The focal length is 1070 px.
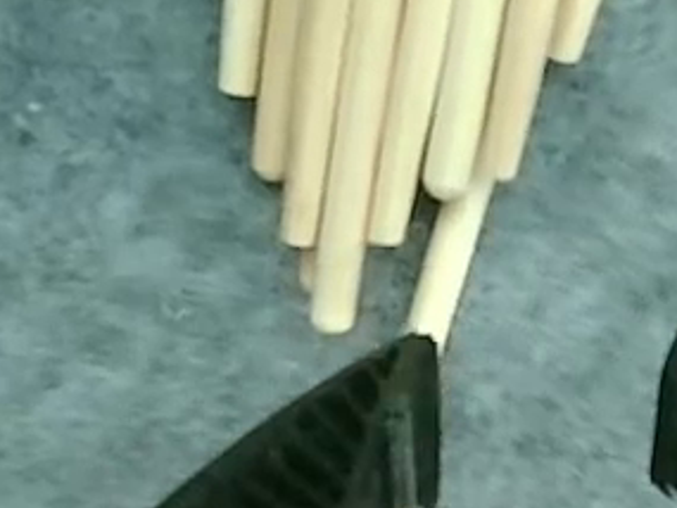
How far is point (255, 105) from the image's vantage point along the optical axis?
13.4cm

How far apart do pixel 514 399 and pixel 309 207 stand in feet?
0.131

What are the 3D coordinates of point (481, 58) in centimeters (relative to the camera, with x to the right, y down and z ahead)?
(1.6, -2.3, 12.3)

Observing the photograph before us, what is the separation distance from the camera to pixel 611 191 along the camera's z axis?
13.4 cm

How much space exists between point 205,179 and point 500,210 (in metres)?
0.037

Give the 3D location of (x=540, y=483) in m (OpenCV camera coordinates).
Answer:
(0.028, 0.032, 0.151)

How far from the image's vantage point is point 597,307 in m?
0.140

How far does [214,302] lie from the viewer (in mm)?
144

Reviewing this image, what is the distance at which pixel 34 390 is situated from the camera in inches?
5.91

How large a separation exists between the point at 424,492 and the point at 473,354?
1.05 inches

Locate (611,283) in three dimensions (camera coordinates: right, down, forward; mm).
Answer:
(36, 4, 139)

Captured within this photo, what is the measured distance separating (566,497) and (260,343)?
0.048 m

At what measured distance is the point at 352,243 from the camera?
13.3 cm

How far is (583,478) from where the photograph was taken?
0.150 m

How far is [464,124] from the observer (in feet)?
0.411

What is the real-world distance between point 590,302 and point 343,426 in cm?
4.3

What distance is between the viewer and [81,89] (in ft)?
0.442

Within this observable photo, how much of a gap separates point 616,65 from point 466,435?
0.180ft
